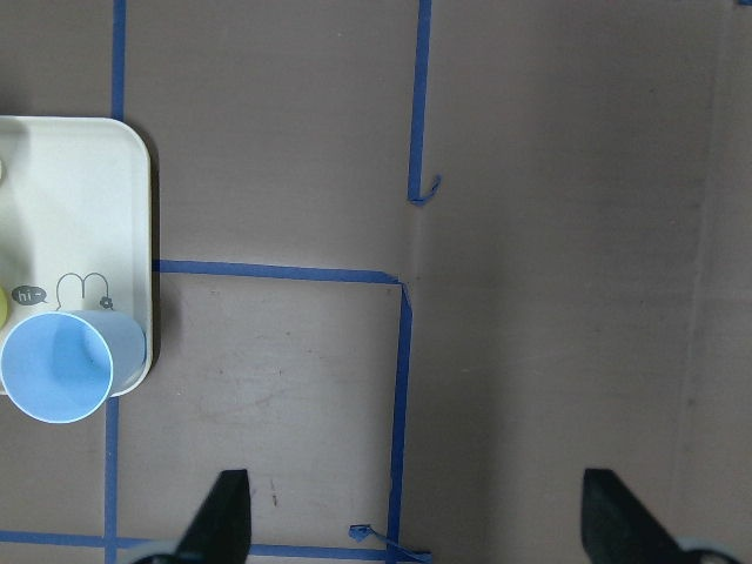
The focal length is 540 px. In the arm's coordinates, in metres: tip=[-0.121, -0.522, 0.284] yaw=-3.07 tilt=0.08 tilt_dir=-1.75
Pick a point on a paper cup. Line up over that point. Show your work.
Paper cup: at (66, 361)
Where the gripper would land: (390, 340)
Error right in the picture: about -0.254 m
Error up in the picture: about -0.008 m
Picture right, in the arm's axes = (cos(yaw), sin(yaw)) = (cos(-3.07), sin(-3.07)) = (-0.997, -0.072)
Picture up, in the arm's axes = (-sin(yaw), cos(yaw)) = (0.072, -0.997)
Move = error right * picture right + error up * picture up = -0.254 * (-0.997, -0.072) + (-0.008) * (0.072, -0.997) = (0.253, 0.026) m
Goal = tip + move = (-0.121, -0.522) + (0.253, 0.026) = (0.132, -0.496) m
Length of the move = sqrt(0.253^2 + 0.026^2) = 0.254 m
Lined up already (within 0.02 m)? 0.254 >= 0.02, so no
